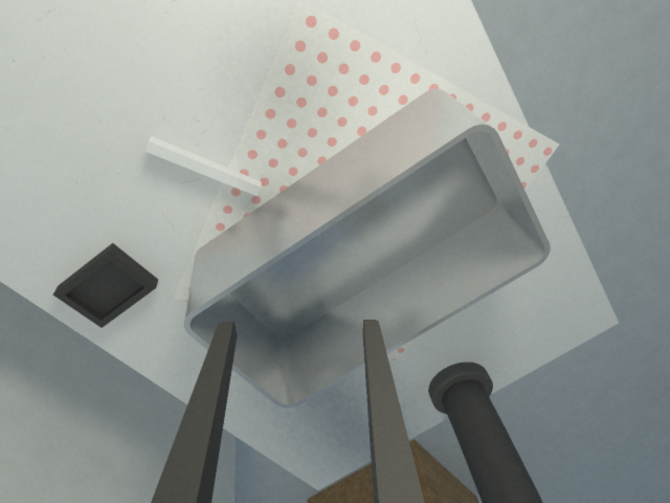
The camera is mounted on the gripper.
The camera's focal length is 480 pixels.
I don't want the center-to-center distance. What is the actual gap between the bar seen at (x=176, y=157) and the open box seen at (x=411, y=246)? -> 1.6 cm
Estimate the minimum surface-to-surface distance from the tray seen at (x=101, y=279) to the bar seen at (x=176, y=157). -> 11.5 cm
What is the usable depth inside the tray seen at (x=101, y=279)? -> 0.8 cm
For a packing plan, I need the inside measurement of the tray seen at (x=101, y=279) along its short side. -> 4.6 cm
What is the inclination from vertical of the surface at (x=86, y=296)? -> 89 degrees
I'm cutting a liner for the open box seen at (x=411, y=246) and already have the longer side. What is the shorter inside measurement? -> 15.5 cm
